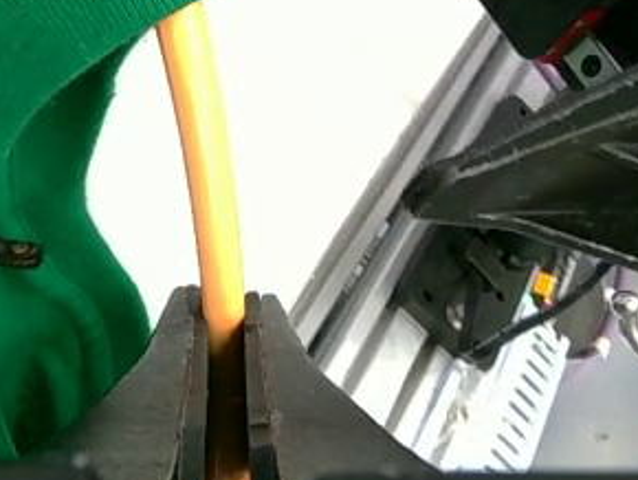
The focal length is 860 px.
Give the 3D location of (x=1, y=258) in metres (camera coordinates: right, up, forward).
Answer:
(-0.050, -0.003, 0.133)

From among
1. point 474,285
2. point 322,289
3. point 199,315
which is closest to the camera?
point 199,315

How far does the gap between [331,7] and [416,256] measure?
0.166 m

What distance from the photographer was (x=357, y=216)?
47.8cm

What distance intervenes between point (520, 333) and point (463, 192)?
13.80 inches

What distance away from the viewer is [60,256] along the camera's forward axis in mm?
140

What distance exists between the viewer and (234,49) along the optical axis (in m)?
0.467

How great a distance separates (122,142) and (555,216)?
0.868 ft

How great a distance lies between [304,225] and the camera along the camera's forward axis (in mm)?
452

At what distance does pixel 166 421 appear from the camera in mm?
88

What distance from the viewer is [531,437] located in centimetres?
49.0

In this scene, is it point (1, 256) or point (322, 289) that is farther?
point (322, 289)

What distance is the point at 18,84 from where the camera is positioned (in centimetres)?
10.9

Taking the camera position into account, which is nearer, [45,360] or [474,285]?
[45,360]

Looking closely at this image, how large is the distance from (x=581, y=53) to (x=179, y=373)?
6.51 inches

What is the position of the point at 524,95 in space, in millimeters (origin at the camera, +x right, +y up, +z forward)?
(144, 102, 612)

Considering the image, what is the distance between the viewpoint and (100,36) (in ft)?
0.344

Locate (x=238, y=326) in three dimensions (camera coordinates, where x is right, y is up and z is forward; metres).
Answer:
(-0.012, -0.013, 0.125)

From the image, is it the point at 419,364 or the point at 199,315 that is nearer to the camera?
the point at 199,315

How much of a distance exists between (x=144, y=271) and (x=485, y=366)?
7.98 inches

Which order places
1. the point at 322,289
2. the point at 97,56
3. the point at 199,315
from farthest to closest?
the point at 322,289, the point at 199,315, the point at 97,56

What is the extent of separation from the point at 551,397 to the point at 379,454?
1.493 feet

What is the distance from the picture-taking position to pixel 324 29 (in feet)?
1.700
